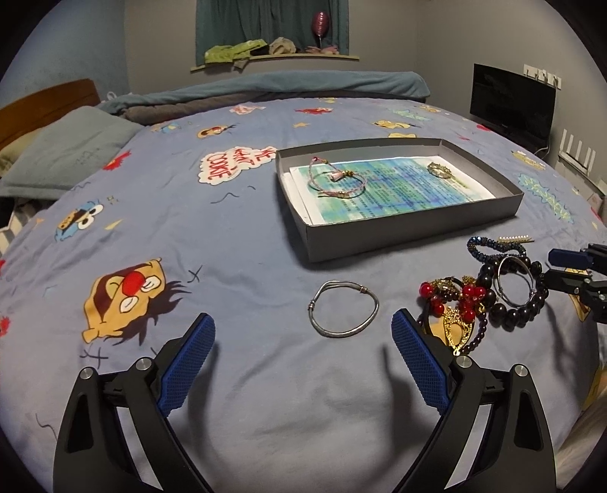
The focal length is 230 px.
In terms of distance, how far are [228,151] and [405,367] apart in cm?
43.6

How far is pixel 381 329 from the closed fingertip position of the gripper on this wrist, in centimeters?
5.2

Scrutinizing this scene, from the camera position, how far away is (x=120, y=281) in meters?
0.169

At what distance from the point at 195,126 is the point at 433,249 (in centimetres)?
76.6

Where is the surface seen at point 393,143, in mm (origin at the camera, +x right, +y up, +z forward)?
(141, 168, 321)

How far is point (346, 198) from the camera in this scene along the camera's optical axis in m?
0.253

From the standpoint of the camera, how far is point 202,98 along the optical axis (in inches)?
33.54

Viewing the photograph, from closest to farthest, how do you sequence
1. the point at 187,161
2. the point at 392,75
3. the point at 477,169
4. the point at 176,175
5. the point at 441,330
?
the point at 441,330, the point at 477,169, the point at 176,175, the point at 187,161, the point at 392,75

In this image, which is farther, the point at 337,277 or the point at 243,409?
the point at 337,277

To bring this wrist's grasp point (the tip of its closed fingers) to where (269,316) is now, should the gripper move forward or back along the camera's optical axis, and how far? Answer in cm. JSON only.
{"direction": "forward", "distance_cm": 2.0}

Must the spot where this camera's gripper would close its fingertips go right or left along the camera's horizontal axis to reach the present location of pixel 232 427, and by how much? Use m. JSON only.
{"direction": "left", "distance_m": 0.036}

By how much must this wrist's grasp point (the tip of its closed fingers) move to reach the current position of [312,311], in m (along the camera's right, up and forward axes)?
(0.006, -0.006, 0.022)

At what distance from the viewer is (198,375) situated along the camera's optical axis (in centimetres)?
11.2

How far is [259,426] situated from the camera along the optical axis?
0.307 ft

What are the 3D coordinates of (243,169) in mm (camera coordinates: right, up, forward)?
(-90, 123, 330)

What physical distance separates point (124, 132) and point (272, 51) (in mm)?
1778

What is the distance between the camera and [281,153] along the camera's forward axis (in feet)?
0.989

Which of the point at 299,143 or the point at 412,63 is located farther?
the point at 412,63

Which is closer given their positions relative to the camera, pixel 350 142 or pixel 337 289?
pixel 337 289

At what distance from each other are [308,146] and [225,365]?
285mm

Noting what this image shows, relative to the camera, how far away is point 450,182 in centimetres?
27.9

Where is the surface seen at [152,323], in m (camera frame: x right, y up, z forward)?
(-0.111, -0.053, 0.139)

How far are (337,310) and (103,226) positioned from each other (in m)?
0.333

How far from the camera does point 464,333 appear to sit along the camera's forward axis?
12.3 centimetres

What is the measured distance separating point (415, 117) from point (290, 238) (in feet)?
2.384

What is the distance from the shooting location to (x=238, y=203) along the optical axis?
259 millimetres

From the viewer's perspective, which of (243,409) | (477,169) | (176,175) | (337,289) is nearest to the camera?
(243,409)
